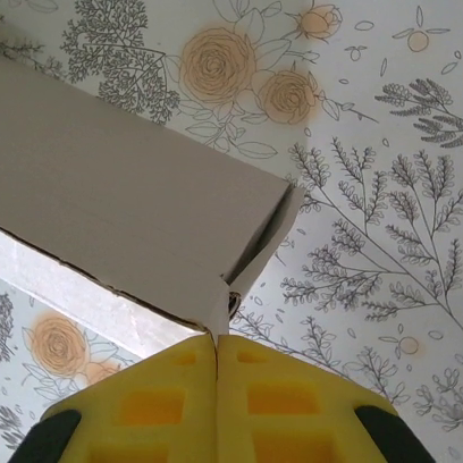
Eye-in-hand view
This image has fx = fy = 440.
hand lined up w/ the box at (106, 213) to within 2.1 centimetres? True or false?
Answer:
False.
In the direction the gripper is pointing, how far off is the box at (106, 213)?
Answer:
About 50 millimetres.
